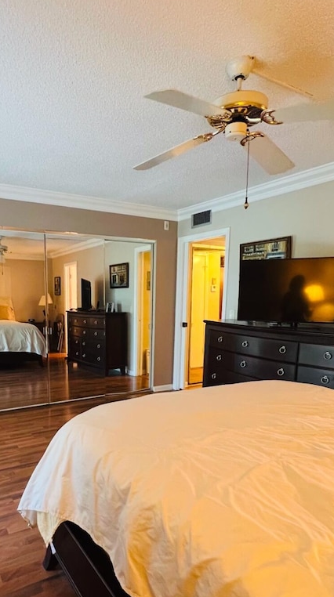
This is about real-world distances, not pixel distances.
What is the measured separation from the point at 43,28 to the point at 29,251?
302 centimetres

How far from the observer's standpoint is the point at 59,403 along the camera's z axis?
185 inches

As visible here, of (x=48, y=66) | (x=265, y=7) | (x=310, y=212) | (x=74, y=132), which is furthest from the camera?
(x=310, y=212)

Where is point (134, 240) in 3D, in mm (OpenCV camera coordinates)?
(-431, -752, 5156)

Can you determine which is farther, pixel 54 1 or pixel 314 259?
pixel 314 259

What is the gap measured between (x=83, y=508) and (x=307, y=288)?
2648 mm

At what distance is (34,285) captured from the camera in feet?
15.1

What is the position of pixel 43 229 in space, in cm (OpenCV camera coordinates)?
(-143, -78, 452)

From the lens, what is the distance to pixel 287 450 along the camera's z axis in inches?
51.0

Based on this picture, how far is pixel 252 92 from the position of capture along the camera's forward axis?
1750 mm

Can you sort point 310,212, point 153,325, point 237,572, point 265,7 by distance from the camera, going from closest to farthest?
1. point 237,572
2. point 265,7
3. point 310,212
4. point 153,325

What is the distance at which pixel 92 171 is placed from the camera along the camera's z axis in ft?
12.2

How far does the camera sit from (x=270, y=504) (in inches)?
37.8

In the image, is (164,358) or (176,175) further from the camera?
(164,358)

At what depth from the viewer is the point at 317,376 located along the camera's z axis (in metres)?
2.88

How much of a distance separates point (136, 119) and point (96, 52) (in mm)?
653

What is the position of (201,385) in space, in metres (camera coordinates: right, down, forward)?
(0.53, 1.35, 5.63)

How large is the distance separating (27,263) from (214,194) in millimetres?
2334

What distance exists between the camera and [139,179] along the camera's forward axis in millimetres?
3879

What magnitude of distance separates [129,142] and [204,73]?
3.34 feet

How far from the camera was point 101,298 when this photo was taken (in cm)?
528

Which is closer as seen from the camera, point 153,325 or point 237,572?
point 237,572

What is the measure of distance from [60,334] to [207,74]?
3.60 meters
